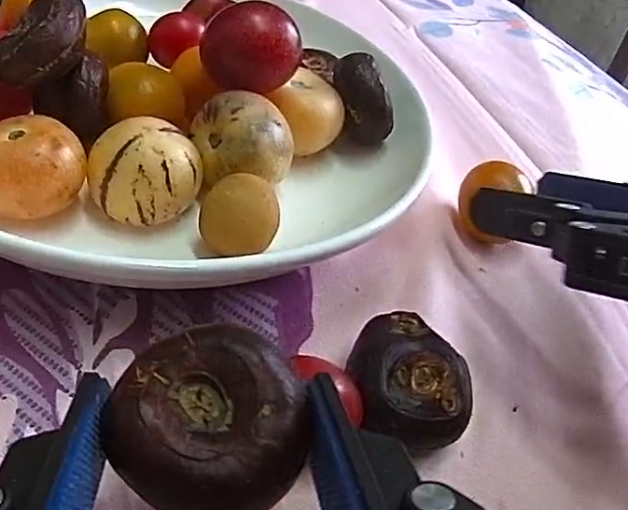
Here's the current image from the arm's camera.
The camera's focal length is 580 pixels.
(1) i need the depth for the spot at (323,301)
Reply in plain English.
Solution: About 0.210 metres.
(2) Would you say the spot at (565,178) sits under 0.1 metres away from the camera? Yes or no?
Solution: no
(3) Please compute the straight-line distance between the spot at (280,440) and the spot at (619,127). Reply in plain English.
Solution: Best guess: 0.411 metres.
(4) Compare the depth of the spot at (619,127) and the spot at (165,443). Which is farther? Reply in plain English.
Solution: My answer is the spot at (619,127).
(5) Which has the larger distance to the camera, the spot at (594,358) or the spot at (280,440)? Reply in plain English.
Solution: The spot at (594,358) is further.
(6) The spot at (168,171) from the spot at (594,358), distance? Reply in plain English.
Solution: They're about 0.188 metres apart.
